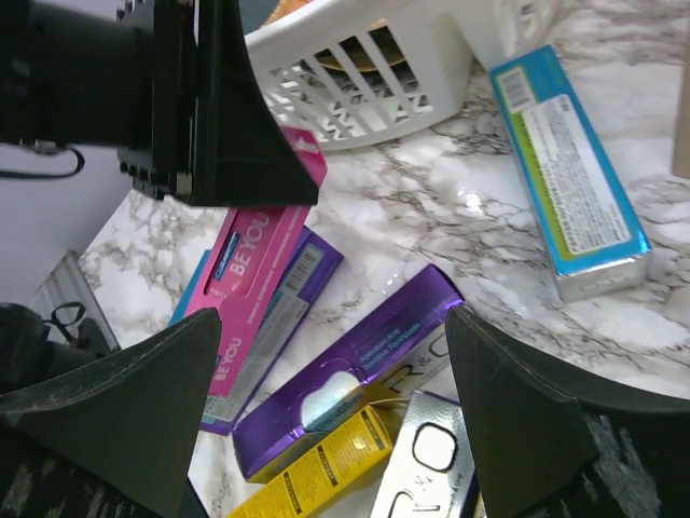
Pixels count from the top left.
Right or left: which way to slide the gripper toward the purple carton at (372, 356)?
Right
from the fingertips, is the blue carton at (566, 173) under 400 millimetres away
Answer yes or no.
Yes
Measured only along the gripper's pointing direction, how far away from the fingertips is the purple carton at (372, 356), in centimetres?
4.5 centimetres
